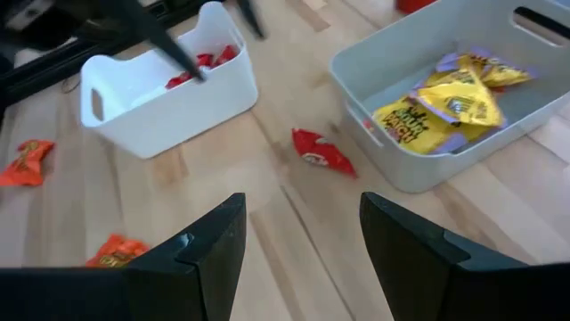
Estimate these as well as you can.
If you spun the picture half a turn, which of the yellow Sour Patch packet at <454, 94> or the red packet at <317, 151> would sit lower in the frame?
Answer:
the yellow Sour Patch packet
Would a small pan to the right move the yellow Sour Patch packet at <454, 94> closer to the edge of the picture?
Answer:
no
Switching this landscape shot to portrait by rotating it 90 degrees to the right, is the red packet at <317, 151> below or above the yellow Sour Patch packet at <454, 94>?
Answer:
above
